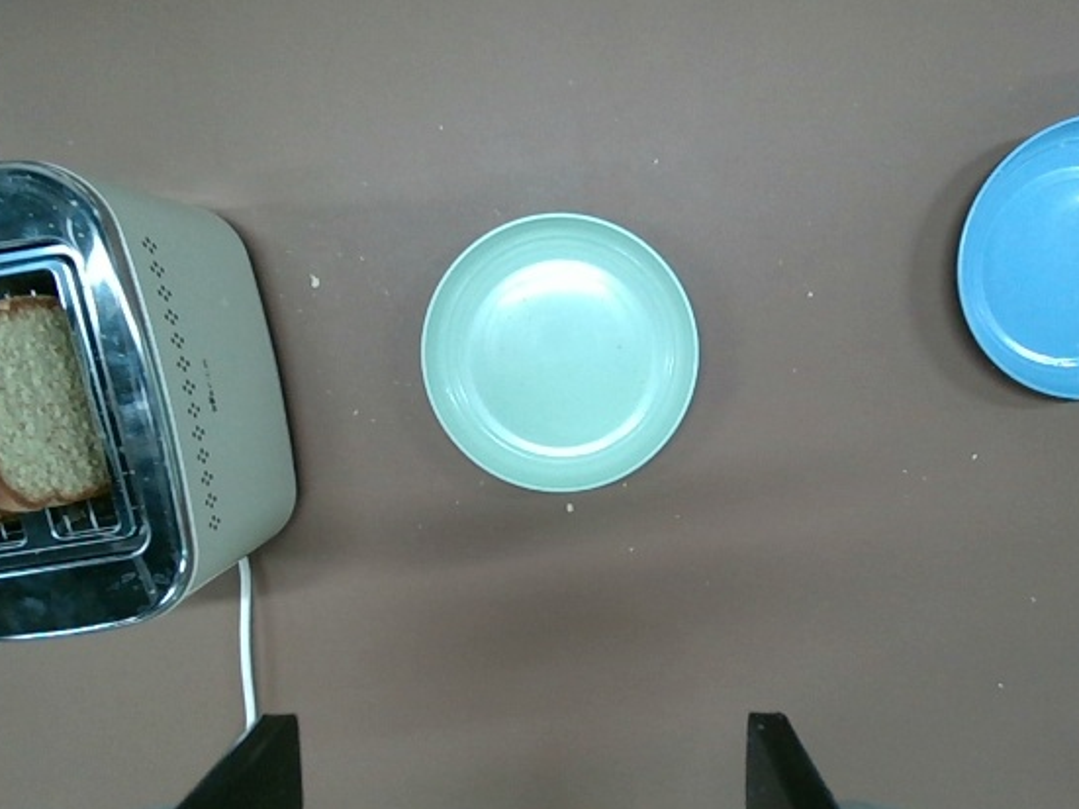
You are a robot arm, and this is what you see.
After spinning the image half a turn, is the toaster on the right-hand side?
yes
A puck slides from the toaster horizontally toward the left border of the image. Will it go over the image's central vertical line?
no
